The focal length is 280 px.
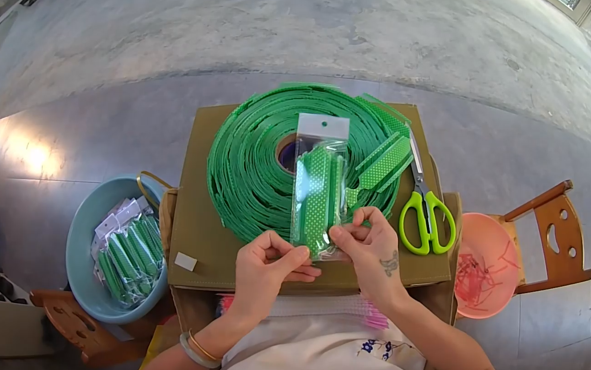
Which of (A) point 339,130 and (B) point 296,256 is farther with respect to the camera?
(A) point 339,130

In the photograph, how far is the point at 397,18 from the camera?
143.5 centimetres

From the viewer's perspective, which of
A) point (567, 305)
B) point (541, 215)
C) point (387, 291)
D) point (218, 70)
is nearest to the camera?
point (387, 291)

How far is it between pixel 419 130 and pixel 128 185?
2.283ft

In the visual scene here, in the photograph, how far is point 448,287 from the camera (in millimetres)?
403

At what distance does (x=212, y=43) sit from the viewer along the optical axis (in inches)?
54.75

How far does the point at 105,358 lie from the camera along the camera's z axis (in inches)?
14.57

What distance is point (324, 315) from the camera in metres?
0.35

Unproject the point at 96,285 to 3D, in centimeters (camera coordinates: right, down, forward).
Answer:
(-52.3, 23.9, 55.6)

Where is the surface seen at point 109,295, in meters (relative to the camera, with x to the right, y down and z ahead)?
(-0.476, 0.258, 0.550)

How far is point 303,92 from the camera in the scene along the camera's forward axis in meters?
0.48

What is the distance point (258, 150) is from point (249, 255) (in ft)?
0.58

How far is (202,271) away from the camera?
0.40m

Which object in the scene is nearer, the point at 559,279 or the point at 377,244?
the point at 377,244

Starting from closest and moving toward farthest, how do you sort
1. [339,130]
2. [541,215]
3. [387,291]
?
[387,291]
[339,130]
[541,215]

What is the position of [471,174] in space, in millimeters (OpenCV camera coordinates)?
(694, -57, 960)

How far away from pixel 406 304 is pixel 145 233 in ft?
1.85

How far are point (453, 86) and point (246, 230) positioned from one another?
1317 millimetres

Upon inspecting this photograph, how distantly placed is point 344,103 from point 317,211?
0.737ft

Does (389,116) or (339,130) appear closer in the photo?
(339,130)

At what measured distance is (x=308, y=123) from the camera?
37.6cm

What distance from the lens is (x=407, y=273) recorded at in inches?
15.43

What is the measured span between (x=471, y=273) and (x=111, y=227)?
0.91 metres
